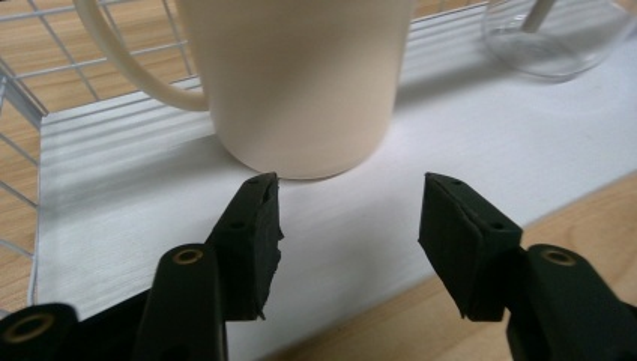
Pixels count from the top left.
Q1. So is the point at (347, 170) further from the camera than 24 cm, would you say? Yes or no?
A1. no

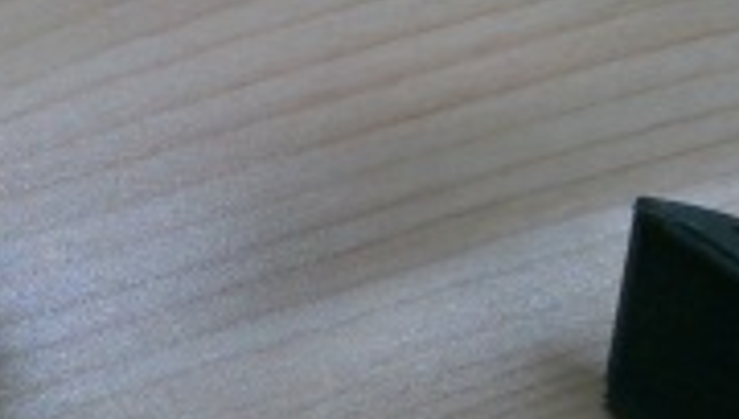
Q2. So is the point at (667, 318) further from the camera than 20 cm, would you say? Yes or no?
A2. no

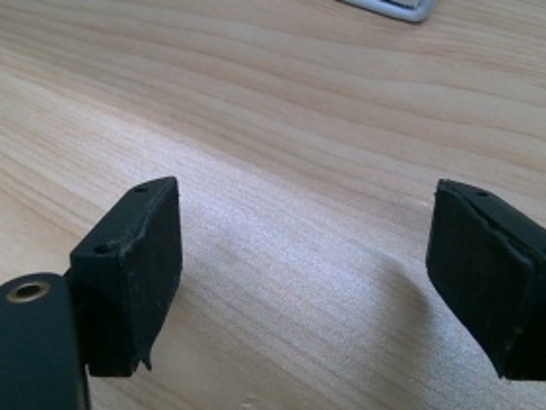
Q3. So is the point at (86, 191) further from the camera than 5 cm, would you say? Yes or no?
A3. yes

